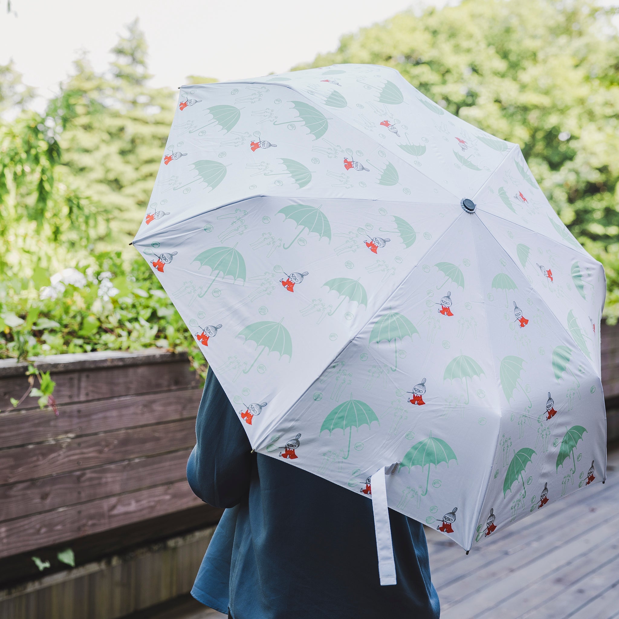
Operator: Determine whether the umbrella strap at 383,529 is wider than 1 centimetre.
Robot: Yes.
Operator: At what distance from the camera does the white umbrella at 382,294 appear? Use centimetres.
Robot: 136.2 centimetres.
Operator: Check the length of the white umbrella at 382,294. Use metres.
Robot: 0.929 metres.
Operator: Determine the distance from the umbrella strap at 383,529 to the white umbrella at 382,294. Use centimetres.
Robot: 36.4 centimetres.
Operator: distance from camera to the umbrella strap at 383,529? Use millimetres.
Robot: 1277 millimetres.
